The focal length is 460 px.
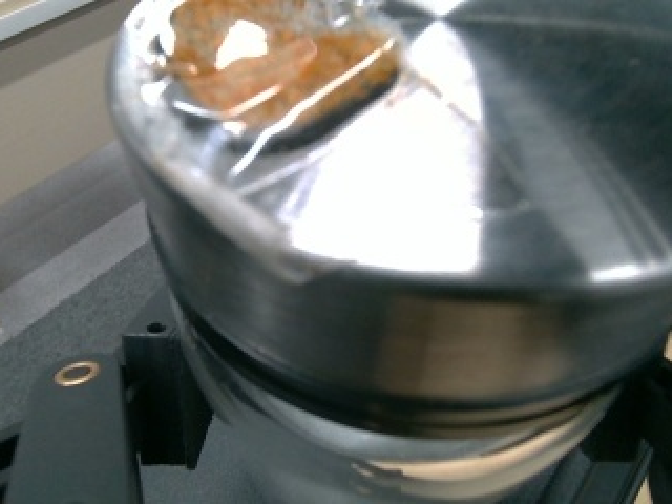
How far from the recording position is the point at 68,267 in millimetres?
1643

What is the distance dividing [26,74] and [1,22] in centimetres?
13.3

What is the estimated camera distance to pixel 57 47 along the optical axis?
1111 mm

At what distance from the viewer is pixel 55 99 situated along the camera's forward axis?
1.17m

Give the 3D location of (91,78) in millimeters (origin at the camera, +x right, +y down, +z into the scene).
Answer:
(-660, -468, 1206)

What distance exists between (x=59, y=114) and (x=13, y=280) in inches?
30.93

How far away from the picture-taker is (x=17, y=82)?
1082 millimetres

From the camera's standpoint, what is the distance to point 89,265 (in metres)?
1.64

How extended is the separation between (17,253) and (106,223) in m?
0.34

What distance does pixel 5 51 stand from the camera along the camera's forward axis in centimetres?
103.2

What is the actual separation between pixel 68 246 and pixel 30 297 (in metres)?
0.24

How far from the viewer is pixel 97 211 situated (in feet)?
6.00

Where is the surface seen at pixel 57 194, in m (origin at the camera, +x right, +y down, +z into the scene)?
(-1.194, -0.248, 1.915)

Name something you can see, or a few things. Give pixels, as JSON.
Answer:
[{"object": "steel lid", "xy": [467, 211]}]

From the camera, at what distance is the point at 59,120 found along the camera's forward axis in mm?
1199
